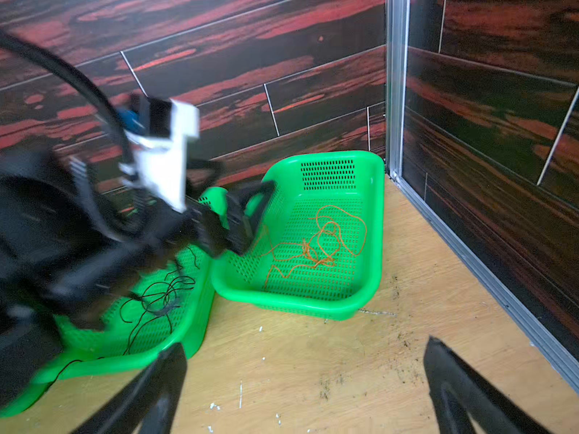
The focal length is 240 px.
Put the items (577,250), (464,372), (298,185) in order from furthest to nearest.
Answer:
(298,185), (577,250), (464,372)

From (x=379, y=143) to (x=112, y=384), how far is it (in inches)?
28.25

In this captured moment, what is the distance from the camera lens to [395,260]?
42.9 centimetres

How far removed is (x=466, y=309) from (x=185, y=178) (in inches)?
16.02

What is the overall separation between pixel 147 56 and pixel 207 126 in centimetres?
14.6

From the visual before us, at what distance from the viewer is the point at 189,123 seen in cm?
22.1

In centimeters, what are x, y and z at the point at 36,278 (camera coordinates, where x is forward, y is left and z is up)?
(18.2, 17.8, -4.1)

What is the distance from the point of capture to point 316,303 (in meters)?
0.308

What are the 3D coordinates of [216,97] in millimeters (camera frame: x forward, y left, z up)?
(507, 147, 232)

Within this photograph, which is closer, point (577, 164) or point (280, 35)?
point (577, 164)

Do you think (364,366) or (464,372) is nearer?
(464,372)

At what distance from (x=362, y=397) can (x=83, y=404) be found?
432mm

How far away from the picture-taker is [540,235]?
0.301 metres

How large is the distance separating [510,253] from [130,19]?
0.710 metres

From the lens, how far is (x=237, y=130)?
1.815 ft

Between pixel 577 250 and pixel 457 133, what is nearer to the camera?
pixel 577 250

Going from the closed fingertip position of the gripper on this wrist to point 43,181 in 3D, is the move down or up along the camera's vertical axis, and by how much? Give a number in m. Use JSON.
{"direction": "up", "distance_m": 0.071}

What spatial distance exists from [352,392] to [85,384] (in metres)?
0.439

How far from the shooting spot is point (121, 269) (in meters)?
0.211

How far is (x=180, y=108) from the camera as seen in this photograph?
0.214 metres

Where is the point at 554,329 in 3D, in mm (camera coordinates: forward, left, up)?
(316, -367, -146)

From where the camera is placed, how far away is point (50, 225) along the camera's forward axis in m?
0.173

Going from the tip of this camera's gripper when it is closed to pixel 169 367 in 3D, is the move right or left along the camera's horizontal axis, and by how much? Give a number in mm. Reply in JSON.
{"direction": "left", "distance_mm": 42}

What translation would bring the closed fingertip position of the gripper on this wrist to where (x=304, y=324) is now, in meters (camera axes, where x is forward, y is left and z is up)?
(0.299, -0.021, -0.114)

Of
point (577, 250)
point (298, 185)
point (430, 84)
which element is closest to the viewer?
point (577, 250)

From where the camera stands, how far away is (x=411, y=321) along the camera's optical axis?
35.2 centimetres

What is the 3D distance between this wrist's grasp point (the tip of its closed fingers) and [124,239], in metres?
0.189
